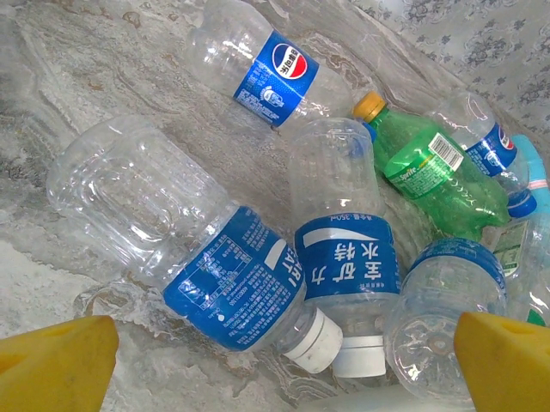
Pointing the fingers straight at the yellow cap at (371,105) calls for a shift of 2.9 inches to the right and 1.1 inches up.
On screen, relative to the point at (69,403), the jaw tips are higher.
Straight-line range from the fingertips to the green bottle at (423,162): 8.8 inches.
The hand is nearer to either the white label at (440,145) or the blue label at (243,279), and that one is the blue label.
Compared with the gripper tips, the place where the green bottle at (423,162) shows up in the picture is higher.
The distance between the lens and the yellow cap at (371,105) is 11.0 inches.
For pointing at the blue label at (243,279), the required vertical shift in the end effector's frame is down.
